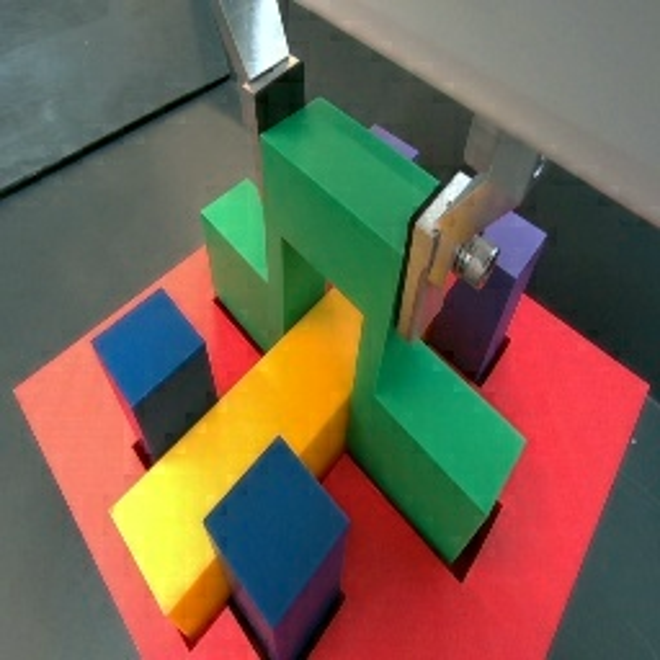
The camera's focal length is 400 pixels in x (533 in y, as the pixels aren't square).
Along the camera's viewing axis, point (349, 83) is 36.6 centimeters out.
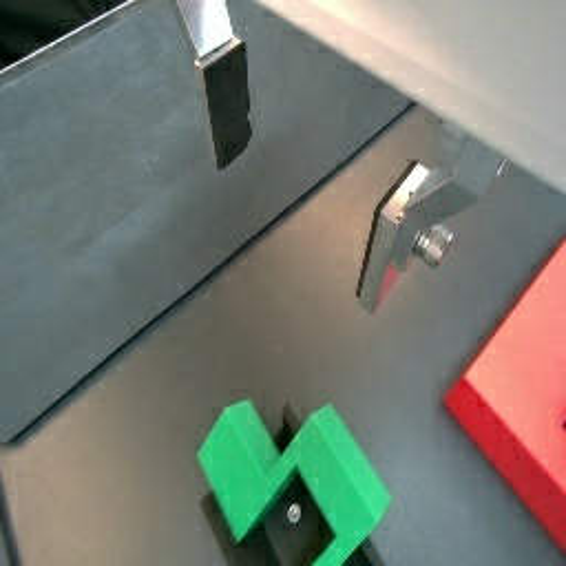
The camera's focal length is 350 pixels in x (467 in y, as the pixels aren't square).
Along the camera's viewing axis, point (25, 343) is 31.3 centimeters out.
